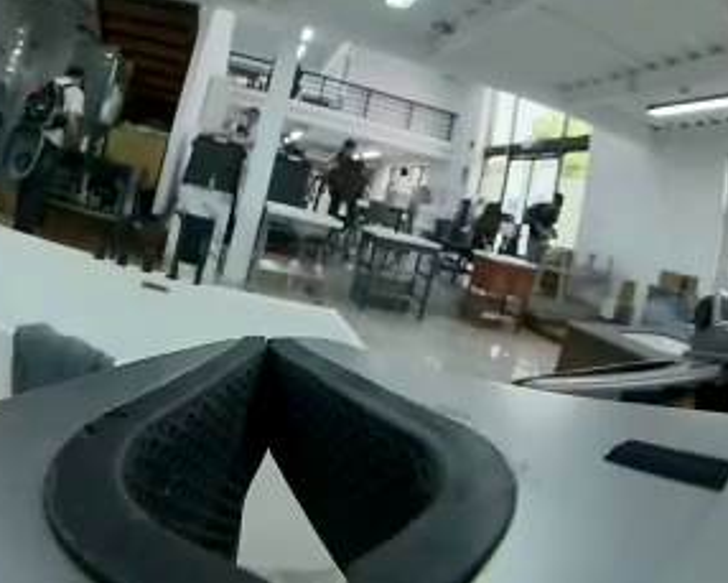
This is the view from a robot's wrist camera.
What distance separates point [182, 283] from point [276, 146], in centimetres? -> around 239.8 cm
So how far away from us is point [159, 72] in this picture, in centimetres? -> around 381.8 cm
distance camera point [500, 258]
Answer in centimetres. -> around 437.4 cm
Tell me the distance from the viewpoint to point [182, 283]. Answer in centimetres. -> around 139.7 cm
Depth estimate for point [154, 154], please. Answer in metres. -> around 3.136 m
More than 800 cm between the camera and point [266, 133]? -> no
